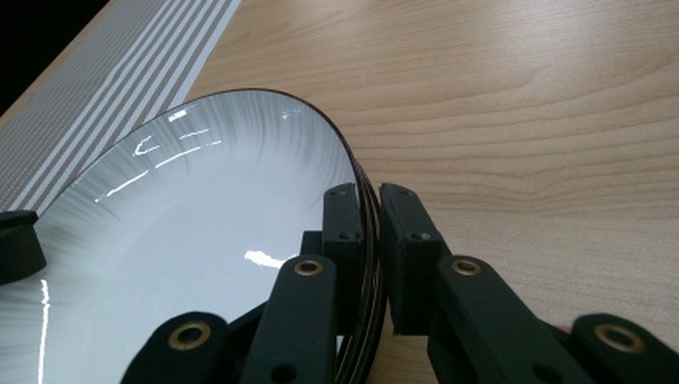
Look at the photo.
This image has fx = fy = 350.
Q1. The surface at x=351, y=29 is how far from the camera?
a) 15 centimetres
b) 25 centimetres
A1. b

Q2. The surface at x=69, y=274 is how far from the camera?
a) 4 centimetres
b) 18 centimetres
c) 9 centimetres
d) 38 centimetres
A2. b

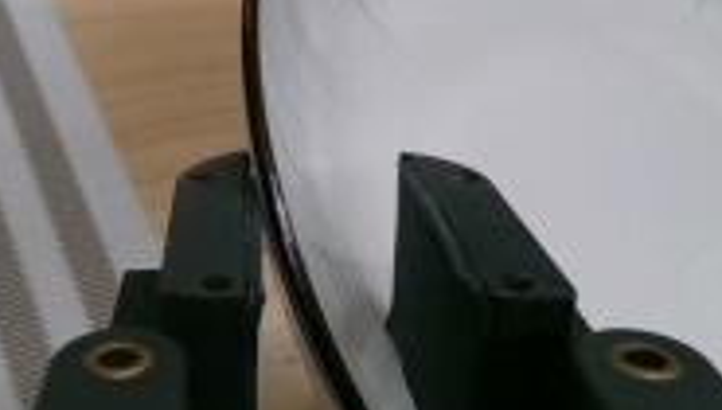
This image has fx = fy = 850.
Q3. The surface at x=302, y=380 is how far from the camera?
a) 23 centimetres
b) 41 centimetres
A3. a

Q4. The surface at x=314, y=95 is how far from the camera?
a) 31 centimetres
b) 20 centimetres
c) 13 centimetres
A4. c

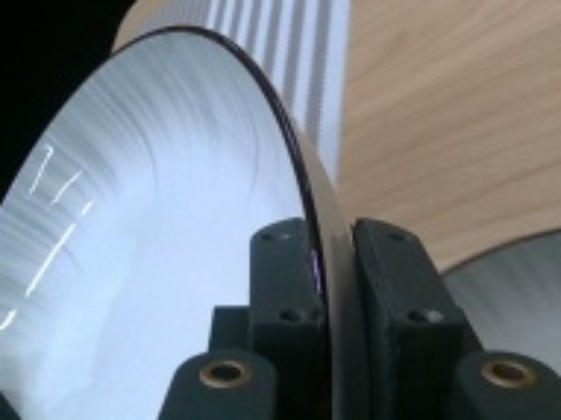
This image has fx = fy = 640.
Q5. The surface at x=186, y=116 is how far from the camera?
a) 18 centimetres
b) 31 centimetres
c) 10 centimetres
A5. a

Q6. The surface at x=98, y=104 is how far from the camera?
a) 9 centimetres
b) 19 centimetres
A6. b

